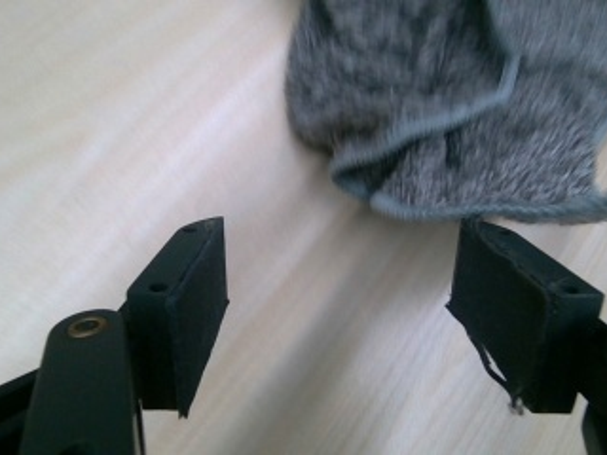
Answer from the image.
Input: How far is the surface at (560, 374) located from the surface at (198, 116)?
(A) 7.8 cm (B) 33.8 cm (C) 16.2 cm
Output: C
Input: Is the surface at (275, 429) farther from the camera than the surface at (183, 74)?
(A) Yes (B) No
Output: B
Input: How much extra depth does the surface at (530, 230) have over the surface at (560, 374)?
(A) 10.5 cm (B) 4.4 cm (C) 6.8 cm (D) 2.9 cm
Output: A
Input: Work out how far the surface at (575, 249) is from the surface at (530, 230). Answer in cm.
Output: 2.1 cm
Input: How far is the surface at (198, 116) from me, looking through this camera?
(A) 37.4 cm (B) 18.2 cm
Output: B
